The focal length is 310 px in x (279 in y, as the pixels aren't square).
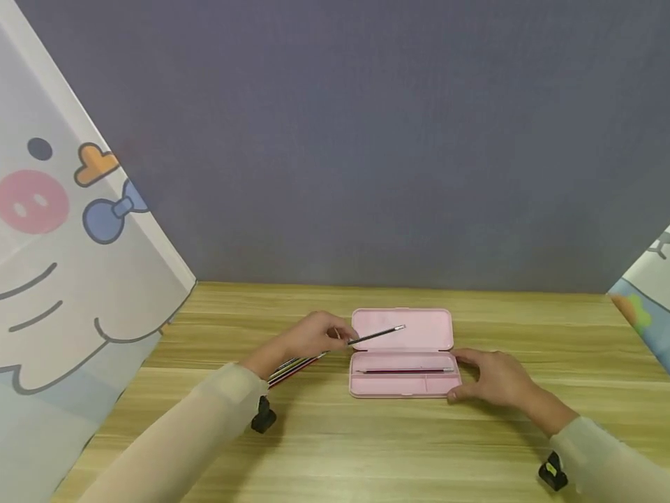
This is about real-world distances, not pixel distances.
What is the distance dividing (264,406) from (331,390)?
0.493 ft

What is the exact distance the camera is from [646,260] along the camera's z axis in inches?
22.79

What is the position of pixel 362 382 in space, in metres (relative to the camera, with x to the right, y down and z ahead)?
(0.050, 0.262, 0.565)

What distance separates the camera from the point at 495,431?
47.7cm

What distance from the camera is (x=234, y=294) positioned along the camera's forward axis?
2.482ft

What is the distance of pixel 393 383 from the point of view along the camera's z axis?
558mm

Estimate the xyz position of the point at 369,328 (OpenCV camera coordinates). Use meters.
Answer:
(0.068, 0.164, 0.602)

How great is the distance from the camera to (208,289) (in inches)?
30.85

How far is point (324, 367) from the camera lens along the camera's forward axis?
0.600 m

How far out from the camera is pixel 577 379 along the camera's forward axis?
1.718ft

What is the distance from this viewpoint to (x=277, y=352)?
47.1 cm

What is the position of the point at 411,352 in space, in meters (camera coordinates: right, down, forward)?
(0.147, 0.215, 0.591)

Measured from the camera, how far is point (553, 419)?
1.273 feet

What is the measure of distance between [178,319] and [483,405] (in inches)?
24.72

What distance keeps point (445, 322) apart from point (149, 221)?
60.8 centimetres
